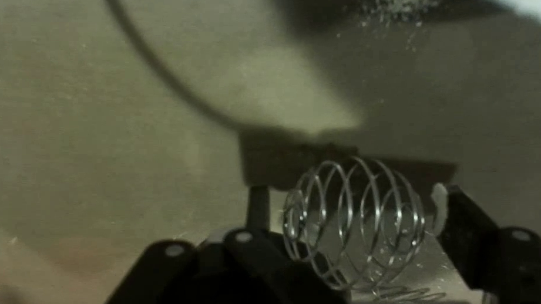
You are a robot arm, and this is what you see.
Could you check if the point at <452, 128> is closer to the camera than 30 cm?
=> yep
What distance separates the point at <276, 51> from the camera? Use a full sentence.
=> The point at <276, 51> lies at roughly 16.4 cm from the camera.
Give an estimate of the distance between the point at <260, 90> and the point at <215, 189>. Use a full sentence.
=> The direct distance between the point at <260, 90> and the point at <215, 189> works out to 6.2 cm.
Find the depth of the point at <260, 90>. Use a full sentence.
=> Along the camera's viewing axis, the point at <260, 90> is 17.5 cm out.
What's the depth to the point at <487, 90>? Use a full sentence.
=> From where the picture was taken, the point at <487, 90> is about 15.5 cm away.
